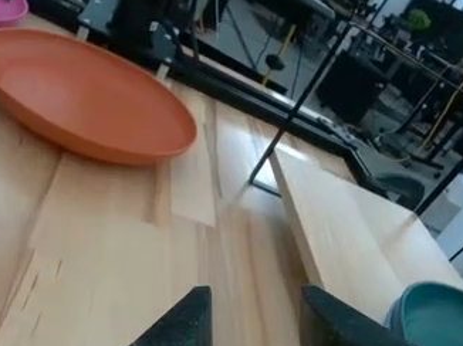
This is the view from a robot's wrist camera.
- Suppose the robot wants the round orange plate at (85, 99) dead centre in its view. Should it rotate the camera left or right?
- left
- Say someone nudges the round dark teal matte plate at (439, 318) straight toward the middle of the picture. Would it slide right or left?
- left
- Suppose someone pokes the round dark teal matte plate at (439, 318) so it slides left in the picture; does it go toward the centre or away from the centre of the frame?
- toward the centre
